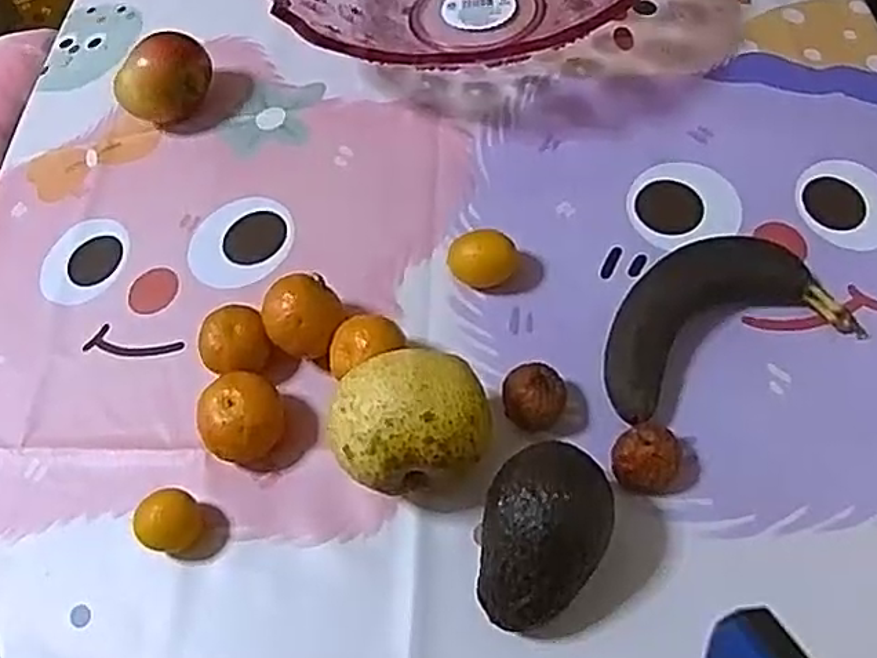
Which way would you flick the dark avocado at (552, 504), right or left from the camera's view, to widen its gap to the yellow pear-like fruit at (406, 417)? Right.
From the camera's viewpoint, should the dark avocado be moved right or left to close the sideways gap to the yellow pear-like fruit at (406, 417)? Left.
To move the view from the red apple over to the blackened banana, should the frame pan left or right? Right.
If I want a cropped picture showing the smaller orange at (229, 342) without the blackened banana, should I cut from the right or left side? Right.
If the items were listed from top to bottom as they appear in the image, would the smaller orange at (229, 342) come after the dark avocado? No.
